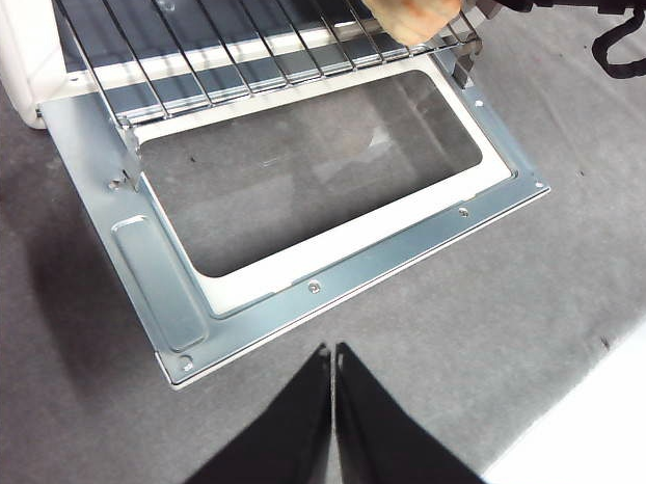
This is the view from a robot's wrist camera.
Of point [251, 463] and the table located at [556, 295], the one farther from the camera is the table located at [556, 295].
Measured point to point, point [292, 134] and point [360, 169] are 0.057 metres apart.
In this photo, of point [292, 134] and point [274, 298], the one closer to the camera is point [274, 298].
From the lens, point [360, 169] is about 0.351 metres away.
